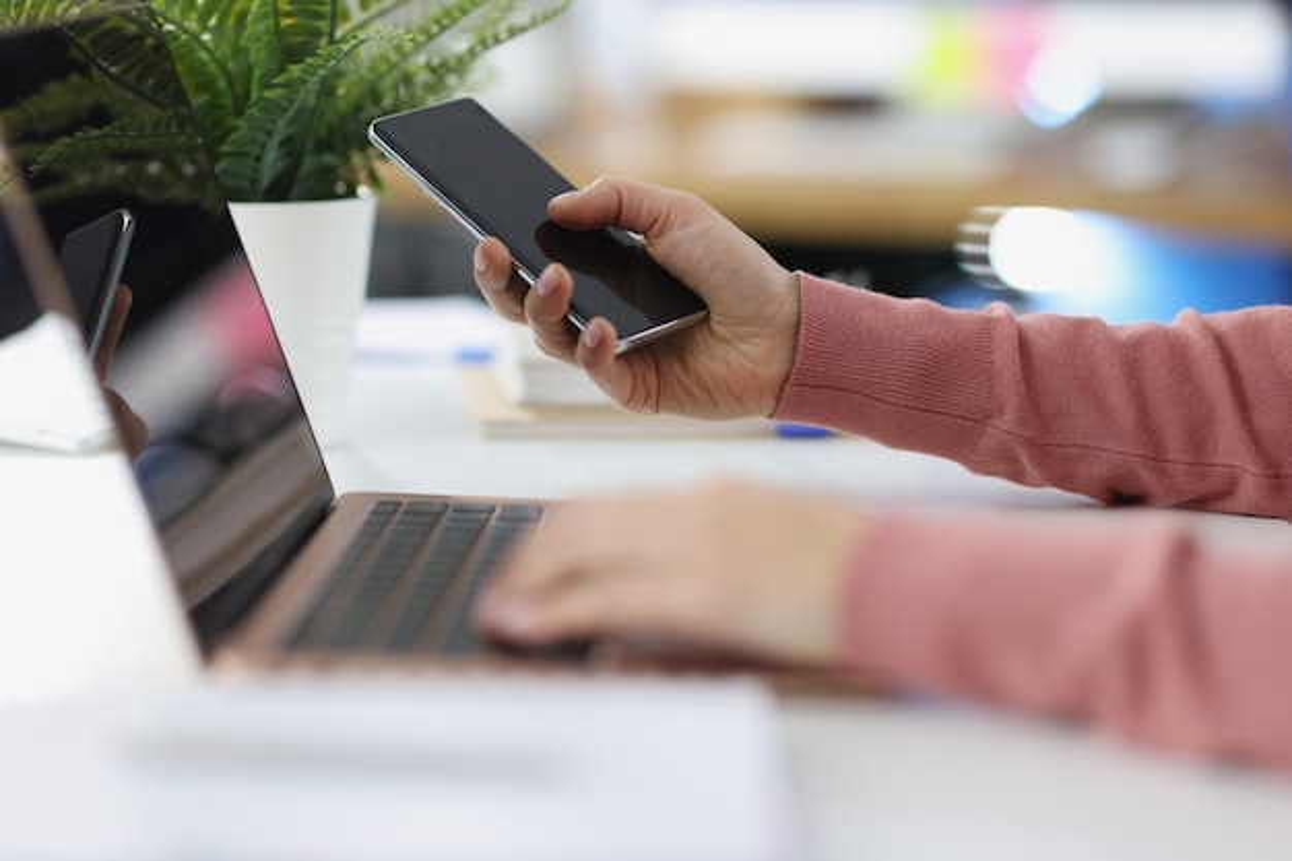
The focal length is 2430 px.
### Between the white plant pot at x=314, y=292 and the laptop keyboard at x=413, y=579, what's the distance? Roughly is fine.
35 centimeters

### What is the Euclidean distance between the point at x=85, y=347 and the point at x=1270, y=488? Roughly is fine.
57 centimeters

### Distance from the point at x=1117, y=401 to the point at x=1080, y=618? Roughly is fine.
34 centimeters

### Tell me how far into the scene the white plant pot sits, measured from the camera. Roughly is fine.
127 centimeters

